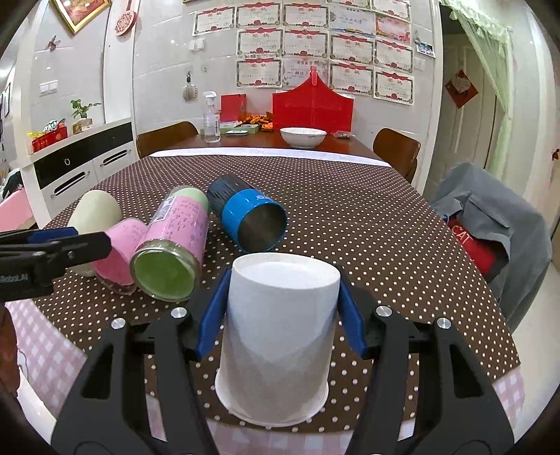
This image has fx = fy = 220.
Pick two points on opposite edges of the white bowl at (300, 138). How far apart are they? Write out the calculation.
Physical span ~ 14.7 cm
Edges: (282, 138), (324, 138)
Span in pixels = 324 - 282 = 42 px
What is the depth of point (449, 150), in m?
1.654
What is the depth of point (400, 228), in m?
0.308
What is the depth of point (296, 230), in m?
0.298
